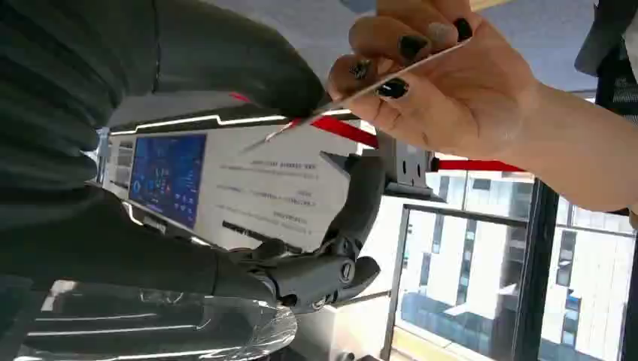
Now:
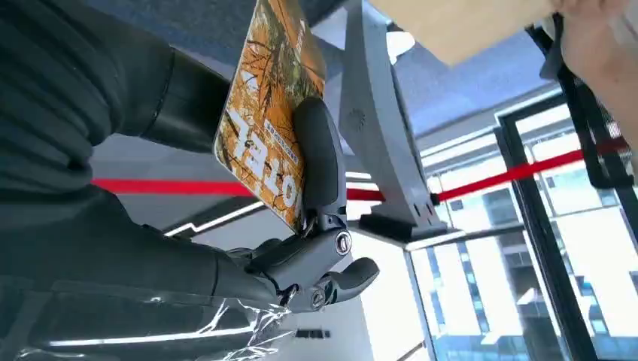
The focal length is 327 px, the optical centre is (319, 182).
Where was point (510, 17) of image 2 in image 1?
out of view
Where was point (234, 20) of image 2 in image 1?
out of view
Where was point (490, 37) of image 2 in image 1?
out of view
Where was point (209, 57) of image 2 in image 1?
out of view
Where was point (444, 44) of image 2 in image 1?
out of view
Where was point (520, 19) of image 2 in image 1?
out of view
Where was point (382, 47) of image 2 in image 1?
out of view
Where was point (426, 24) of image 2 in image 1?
out of view
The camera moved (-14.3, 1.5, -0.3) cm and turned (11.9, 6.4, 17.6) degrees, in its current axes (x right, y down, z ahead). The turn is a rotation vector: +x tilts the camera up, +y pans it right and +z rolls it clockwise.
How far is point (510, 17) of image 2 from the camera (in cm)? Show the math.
In image 1: out of view, so can't triangulate
Depth by eye ≈ 44.8 cm
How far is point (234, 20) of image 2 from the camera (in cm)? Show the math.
In image 1: out of view, so can't triangulate
Depth by eye ≈ 135.1 cm
